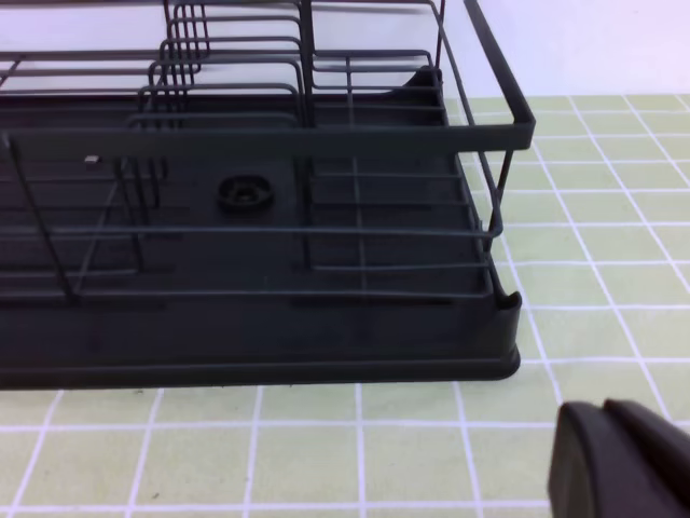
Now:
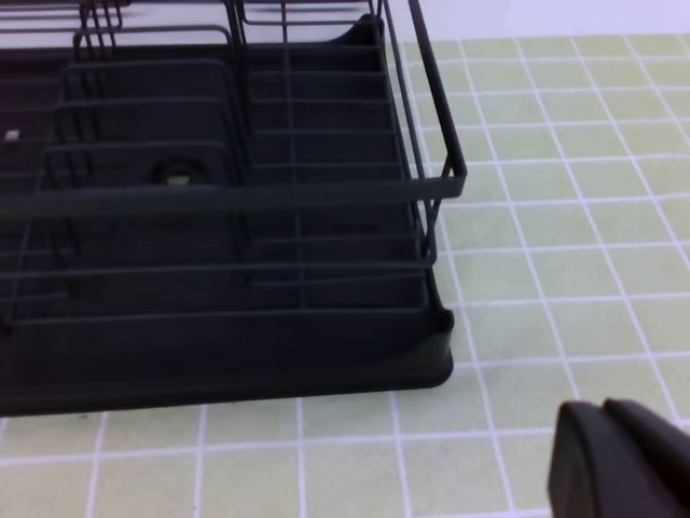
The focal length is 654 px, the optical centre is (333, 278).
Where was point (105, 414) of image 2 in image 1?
[160, 390]
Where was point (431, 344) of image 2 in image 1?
[497, 326]
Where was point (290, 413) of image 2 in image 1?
[349, 396]
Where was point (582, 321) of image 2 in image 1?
[657, 326]
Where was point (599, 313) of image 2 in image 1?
[675, 320]
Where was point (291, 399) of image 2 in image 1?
[350, 384]
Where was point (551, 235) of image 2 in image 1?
[617, 252]
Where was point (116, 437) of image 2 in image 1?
[171, 410]
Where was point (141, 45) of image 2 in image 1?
[216, 95]
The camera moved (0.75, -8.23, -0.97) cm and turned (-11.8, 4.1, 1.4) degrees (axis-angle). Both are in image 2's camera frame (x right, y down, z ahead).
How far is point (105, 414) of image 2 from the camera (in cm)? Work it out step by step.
In image 1: (160, 390)
Lens distortion: small
With the camera's turn undone = (160, 390) rotated by (11.8, -4.1, -1.4) degrees = (113, 260)
Disparity in y = 260 − 414 = -154 px
Pixels from centre = 260 − 278 = -18 px
Depth = (focal length × move down − pixels from centre × move ahead) ÷ disparity = (654 × (-8.23) − (-18) × (-0.97)) ÷ (-154) = (-5382.42 − 17.46) ÷ (-154) = -5399.88 ÷ (-154) = 35.1 cm
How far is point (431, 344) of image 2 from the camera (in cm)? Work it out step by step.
In image 1: (497, 326)
Lens distortion: small
With the camera's turn undone = (497, 326) rotated by (11.8, -4.1, -1.4) degrees = (448, 188)
Disparity in y = 188 − 344 = -156 px
Pixels from centre = 188 − 278 = -90 px
Depth = (focal length × move down − pixels from centre × move ahead) ÷ disparity = (654 × (-8.23) − (-90) × (-0.97)) ÷ (-156) = (-5382.42 − 87.3) ÷ (-156) = -5469.72 ÷ (-156) = 35.1 cm
